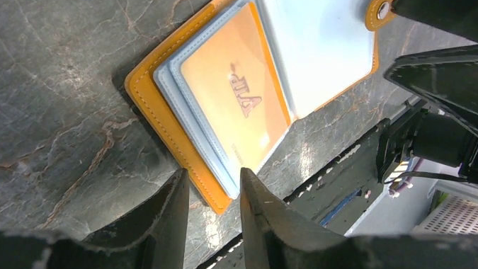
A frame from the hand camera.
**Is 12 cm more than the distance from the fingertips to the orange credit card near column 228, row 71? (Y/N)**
Y

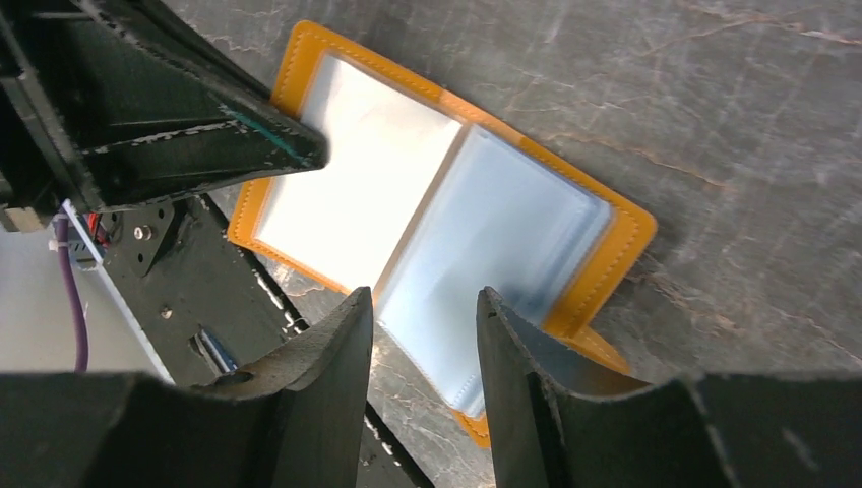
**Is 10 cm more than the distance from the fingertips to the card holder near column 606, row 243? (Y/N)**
Y

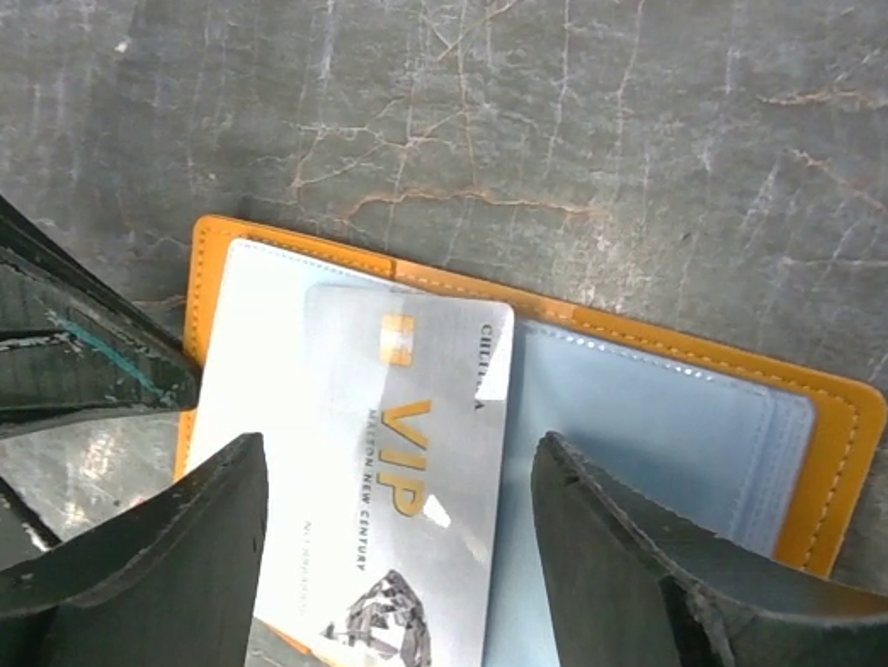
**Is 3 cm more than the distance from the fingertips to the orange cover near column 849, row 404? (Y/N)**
N

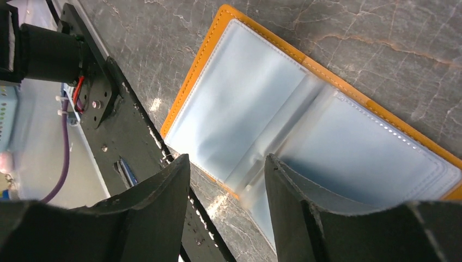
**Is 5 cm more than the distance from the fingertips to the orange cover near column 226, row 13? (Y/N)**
N

